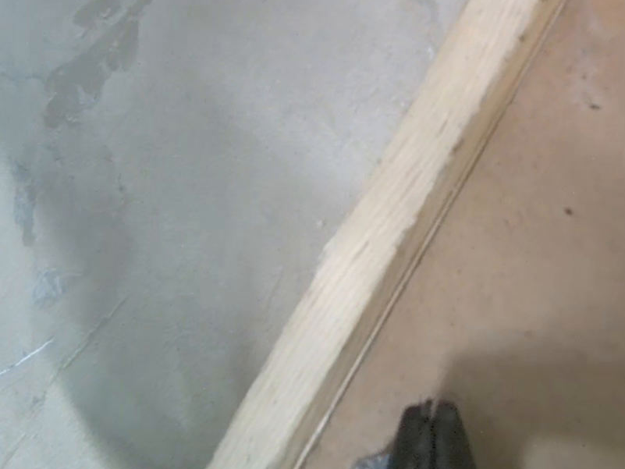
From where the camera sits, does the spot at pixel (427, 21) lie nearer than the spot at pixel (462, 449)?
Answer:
no
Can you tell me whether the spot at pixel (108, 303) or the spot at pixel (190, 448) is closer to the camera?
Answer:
the spot at pixel (190, 448)
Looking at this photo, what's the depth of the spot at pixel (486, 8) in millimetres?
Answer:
102 millimetres
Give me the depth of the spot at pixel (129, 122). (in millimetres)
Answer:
198 millimetres
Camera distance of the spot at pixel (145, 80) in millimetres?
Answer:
195 millimetres
